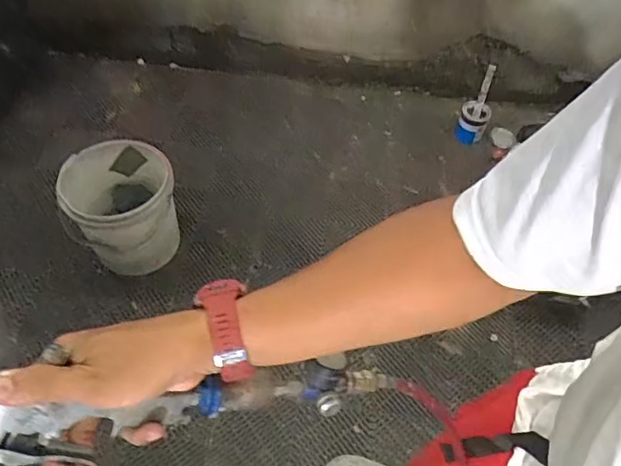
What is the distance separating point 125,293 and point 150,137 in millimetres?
683

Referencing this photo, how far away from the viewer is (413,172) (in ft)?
6.35

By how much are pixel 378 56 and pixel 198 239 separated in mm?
1267

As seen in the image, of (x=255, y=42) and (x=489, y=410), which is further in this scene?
(x=255, y=42)

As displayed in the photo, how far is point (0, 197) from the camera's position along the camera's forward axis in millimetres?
1856

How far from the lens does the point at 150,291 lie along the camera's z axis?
63.08 inches

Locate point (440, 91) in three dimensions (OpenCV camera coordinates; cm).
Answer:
(61.6, -67.3, 251.1)

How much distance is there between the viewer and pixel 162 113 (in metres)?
2.03

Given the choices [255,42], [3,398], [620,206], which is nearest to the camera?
[620,206]

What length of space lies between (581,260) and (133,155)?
4.733ft

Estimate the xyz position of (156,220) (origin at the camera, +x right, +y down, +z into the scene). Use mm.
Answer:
(-415, -33, 1427)

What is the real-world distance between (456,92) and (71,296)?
1898mm

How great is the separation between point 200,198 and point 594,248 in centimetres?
153.6

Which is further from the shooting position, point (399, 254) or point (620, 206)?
point (399, 254)

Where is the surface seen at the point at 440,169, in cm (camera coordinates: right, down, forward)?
(48.2, -23.5, 196.3)

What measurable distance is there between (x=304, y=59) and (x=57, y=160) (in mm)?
1142

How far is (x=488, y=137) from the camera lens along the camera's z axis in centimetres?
202.3

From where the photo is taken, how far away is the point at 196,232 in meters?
1.70

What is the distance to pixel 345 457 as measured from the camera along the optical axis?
1.33m

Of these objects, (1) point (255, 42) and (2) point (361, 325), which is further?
(1) point (255, 42)

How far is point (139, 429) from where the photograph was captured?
0.40 m

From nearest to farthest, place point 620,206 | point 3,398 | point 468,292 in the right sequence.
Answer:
point 620,206
point 3,398
point 468,292

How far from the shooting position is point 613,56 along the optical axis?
2.07 metres
